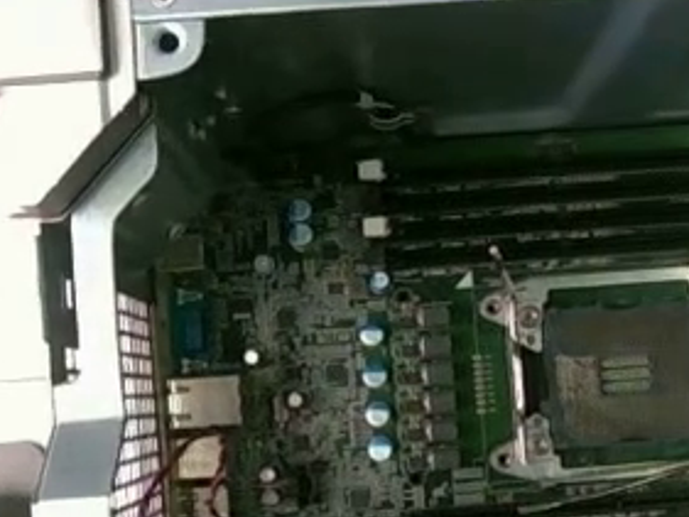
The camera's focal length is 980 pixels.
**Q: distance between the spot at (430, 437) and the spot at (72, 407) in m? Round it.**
Approximately 0.16 meters.

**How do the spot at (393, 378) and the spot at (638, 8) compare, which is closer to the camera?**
The spot at (638, 8).

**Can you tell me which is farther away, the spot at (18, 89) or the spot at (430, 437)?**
The spot at (430, 437).

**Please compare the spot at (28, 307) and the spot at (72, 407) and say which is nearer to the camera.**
The spot at (72, 407).

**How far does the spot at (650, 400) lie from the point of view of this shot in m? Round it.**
Approximately 0.35 meters.

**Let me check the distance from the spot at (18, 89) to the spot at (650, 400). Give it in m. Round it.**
Approximately 0.24 meters.

